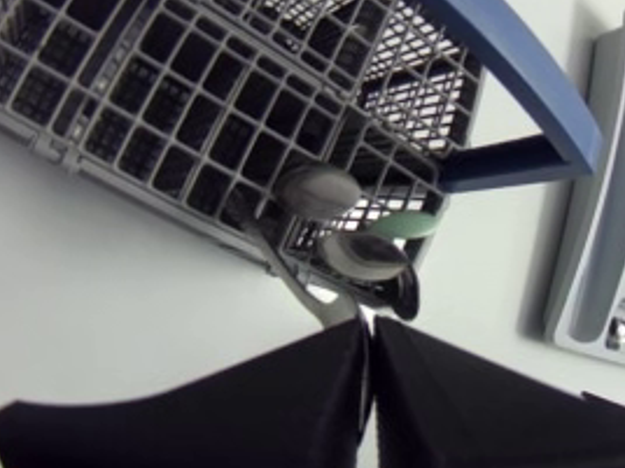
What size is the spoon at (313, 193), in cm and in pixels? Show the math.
Actual size ≈ 3.6 cm
Edge pixels: (276, 193), (362, 193)
Size in pixels = 362 - 276 = 86 px
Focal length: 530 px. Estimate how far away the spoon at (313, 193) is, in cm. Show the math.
Depth = focal length · actual size / size in pixels = 530 · 3.6 / 86 = 22.2 cm
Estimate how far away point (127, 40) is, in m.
0.175
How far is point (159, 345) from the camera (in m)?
0.288
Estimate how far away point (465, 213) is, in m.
0.422
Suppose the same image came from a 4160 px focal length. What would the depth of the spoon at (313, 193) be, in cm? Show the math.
Depth = focal length · actual size / size in pixels = 4160 · 3.6 / 86 = 174.1 cm
